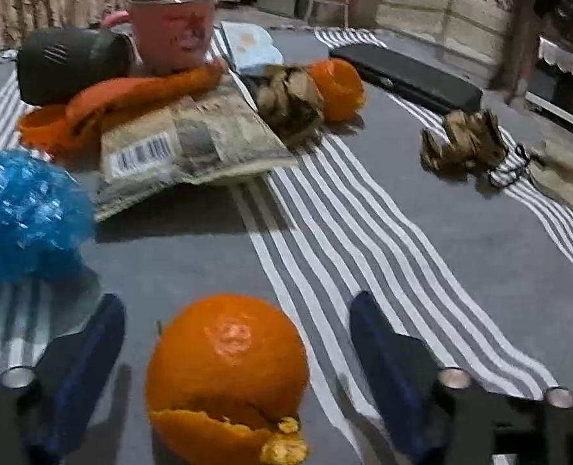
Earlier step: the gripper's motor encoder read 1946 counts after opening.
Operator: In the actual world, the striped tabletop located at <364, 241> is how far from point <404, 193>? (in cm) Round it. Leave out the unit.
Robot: 5
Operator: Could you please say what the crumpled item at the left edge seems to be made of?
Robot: It seems to be made of thin plastic.
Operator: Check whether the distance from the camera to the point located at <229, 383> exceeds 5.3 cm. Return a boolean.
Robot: True
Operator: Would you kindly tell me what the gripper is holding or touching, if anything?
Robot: It doesn't appear to be holding anything, as there are visible gaps between its fingers and the round orange object.
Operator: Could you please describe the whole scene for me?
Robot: A grey surface with white stripes holds a scattering of items, with a round orange object in the foreground between two dark gripper fingers. Further back are a crumpled blue item, a crinkly packet, a pink mug, a dark cylindrical object and some orange pieces. Brown crumpled items and a flat black object lie towards the back and right.
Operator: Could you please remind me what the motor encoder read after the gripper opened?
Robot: 1946 counts
